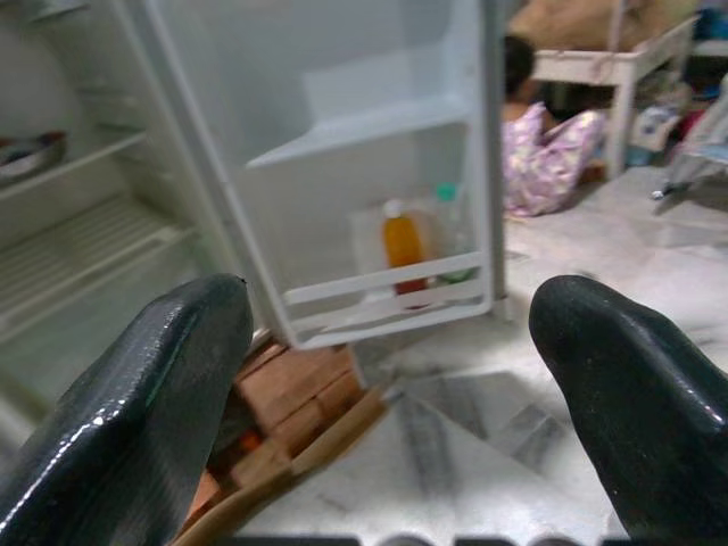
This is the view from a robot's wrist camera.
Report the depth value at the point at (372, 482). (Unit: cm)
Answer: around 86.1 cm
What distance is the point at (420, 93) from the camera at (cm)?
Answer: around 63.2 cm
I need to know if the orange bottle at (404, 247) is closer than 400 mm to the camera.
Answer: no
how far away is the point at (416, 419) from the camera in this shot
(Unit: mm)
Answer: around 944 mm
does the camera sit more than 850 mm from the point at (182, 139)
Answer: no
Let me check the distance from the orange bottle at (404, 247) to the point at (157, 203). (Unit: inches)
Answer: around 19.0 in
